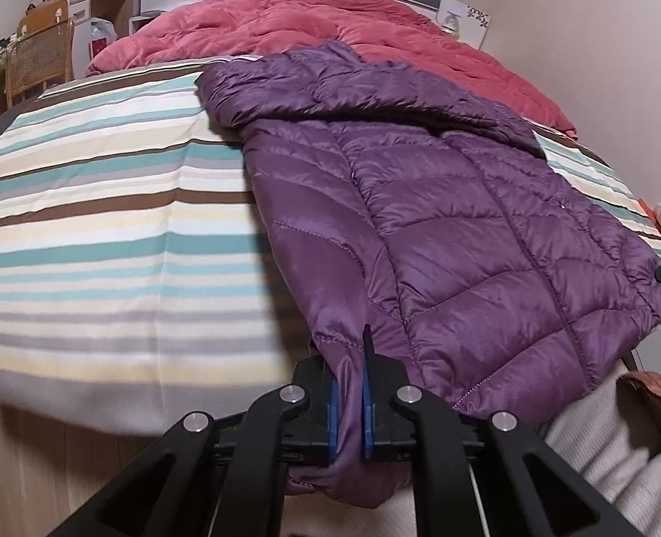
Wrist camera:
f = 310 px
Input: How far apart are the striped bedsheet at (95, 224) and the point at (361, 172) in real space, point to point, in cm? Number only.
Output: 22.4
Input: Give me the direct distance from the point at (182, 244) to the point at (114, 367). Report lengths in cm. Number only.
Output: 9.9
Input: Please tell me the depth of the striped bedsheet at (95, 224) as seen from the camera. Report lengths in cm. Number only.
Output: 19.8
